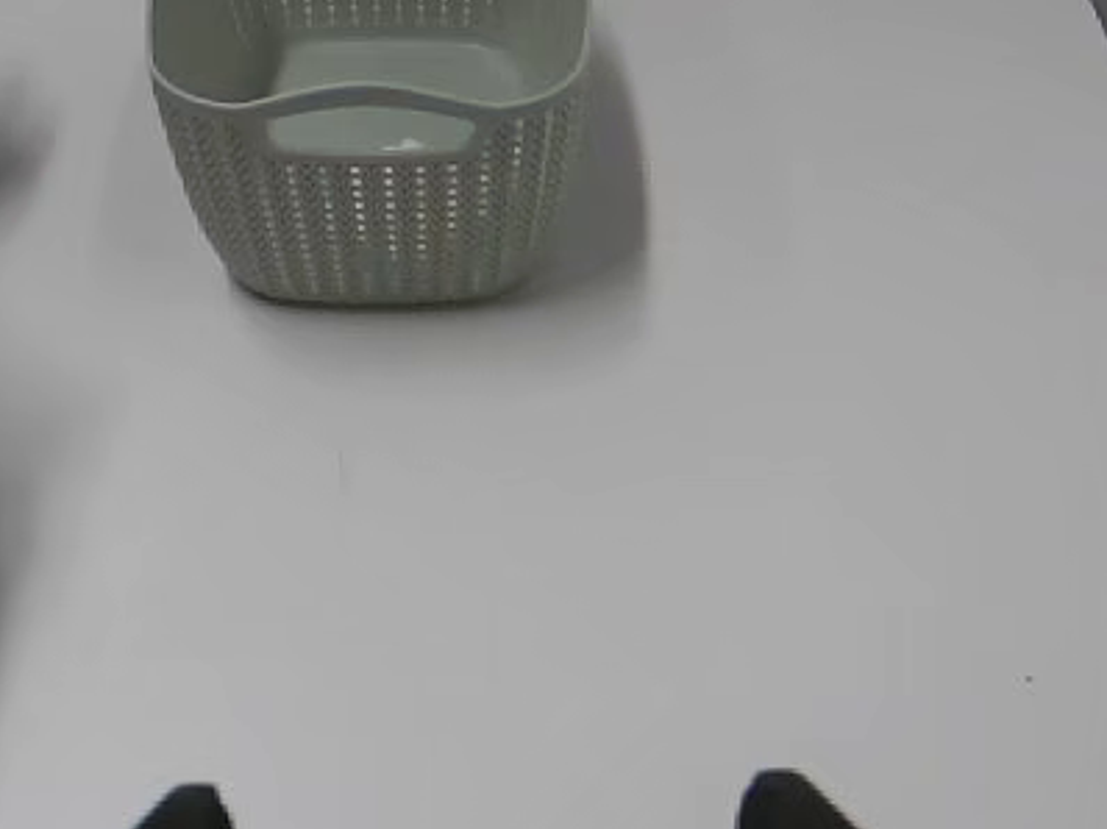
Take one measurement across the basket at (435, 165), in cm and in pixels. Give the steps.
Actual size: about 13.0 cm
Opposite edges: (173, 144), (577, 144)
Size in pixels = 577 - 173 = 404 px
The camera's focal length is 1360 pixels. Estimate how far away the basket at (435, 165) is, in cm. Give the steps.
Depth = focal length * actual size / size in pixels = 1360 * 13.0 / 404 = 43.8 cm
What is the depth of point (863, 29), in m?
0.60
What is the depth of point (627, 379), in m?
0.47
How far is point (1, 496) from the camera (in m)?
0.43
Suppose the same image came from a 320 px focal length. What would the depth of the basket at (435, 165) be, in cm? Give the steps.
Depth = focal length * actual size / size in pixels = 320 * 13.0 / 404 = 10.3 cm
